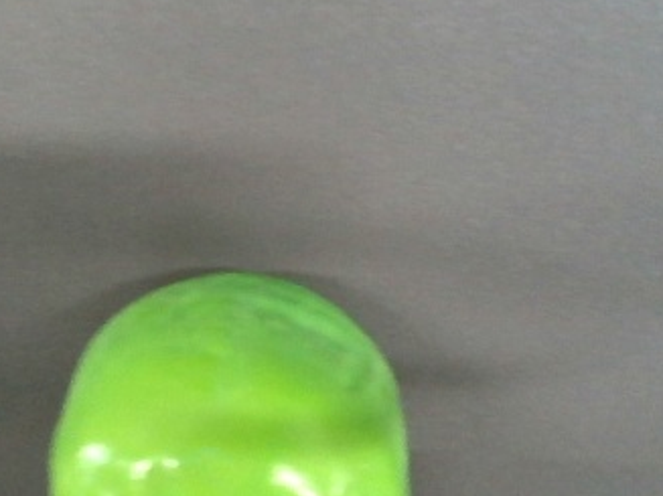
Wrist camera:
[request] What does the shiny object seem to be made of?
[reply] Possibly smooth, glossy plastic
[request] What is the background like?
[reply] It is a plain, matte grey surface with soft shadows.
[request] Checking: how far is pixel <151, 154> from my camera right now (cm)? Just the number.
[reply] 16.6
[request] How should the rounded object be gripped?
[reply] Gently, from both sides
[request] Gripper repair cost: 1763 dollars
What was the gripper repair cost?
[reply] The gripper repair cost was 1763 dollars.
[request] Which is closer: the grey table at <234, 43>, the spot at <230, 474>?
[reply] spot at <230, 474>
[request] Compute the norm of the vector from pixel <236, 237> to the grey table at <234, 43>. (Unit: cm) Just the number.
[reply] 4.1
